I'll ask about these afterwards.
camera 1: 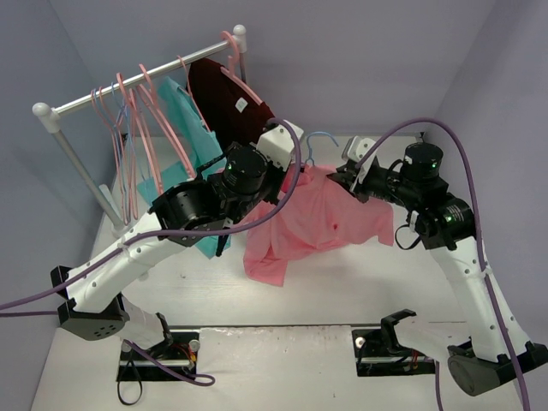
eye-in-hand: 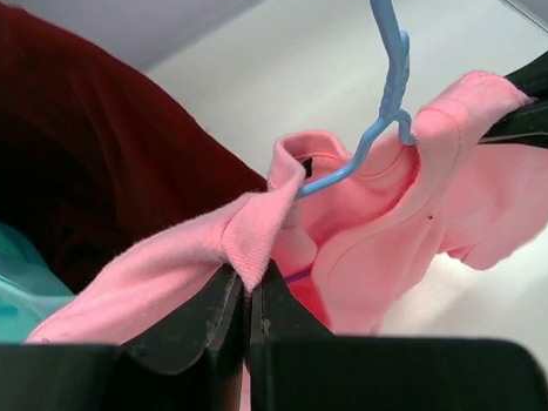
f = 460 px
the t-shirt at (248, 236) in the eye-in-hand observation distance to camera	12.8 cm
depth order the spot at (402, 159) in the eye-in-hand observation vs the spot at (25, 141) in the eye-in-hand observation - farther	the spot at (25, 141) in the eye-in-hand observation
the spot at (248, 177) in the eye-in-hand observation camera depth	45.0 cm
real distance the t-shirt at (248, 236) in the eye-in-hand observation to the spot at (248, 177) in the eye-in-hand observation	32.5 cm
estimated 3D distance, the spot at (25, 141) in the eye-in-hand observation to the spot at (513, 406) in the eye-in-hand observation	50.6 cm
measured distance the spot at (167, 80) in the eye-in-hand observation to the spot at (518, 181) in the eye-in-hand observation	59.0 cm
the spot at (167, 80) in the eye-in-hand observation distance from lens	70.2 cm
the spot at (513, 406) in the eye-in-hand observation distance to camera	3.1 cm
